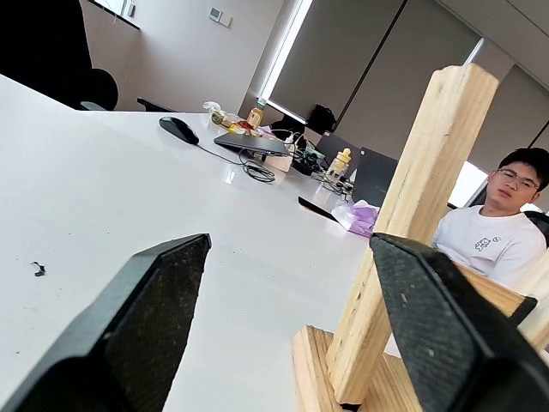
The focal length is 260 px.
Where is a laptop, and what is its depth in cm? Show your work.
Location: (271, 146)
Opposite edges: (216, 138), (286, 148)
Span in the image = sqrt((286 - 216)^2 + (148 - 138)^2) = 71 px
Physical span: about 24.0 cm
Distance from the camera = focal length * physical span / span in the image = 260 * 24.0 / 71 = 87.9 cm
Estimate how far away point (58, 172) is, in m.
0.281
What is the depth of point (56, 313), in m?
0.159
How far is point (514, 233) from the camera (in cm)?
105.0
